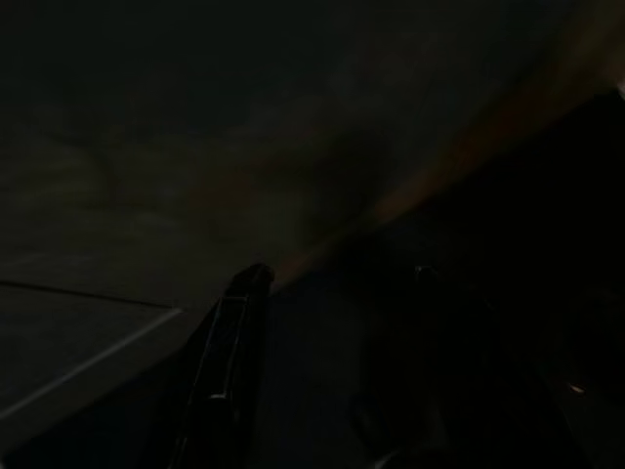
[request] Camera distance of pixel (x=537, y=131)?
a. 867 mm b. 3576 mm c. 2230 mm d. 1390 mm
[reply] a.
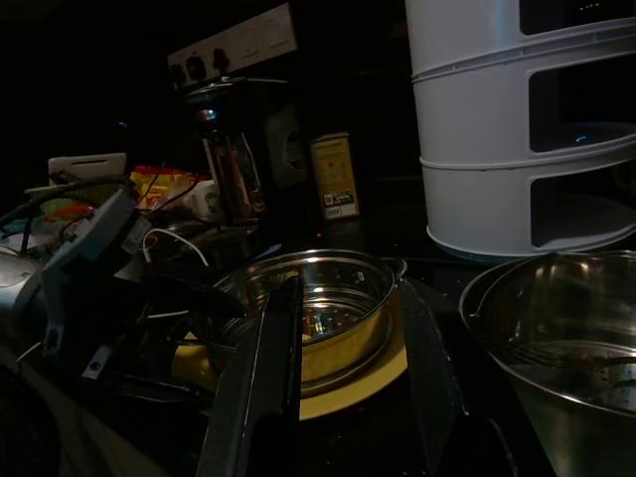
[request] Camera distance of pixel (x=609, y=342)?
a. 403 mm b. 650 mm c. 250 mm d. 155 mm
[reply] c.
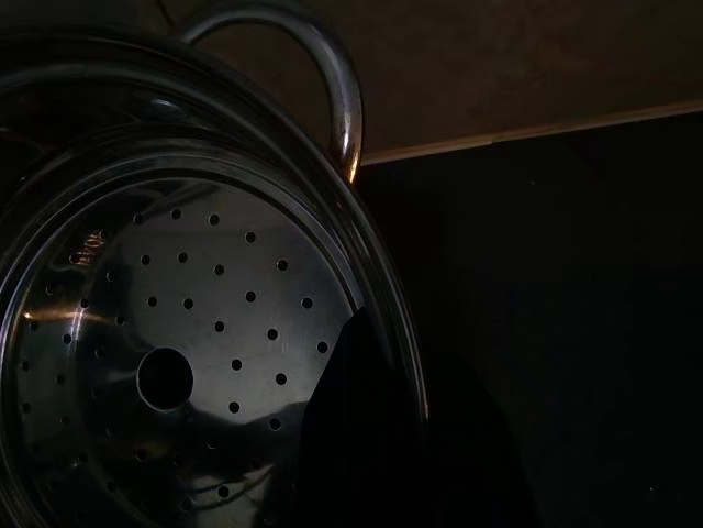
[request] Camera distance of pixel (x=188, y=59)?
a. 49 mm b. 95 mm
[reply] b.
